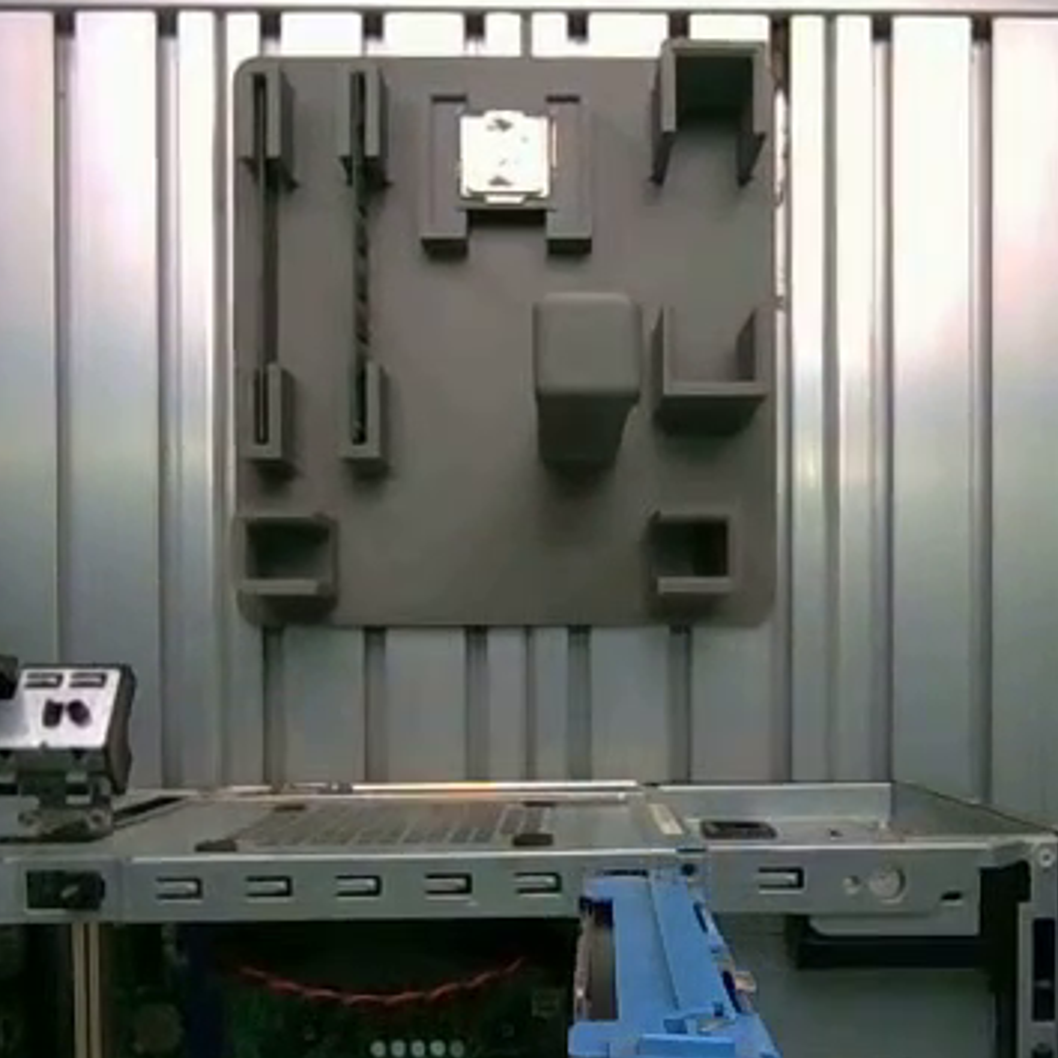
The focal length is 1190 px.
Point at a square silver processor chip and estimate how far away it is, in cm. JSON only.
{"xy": [503, 144], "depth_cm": 43.7}
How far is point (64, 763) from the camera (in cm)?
32.9
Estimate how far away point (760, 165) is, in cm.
45.4
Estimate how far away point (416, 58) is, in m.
0.447
